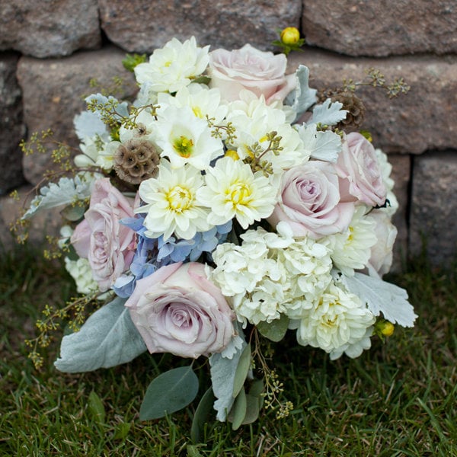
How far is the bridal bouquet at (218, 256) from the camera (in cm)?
68.0
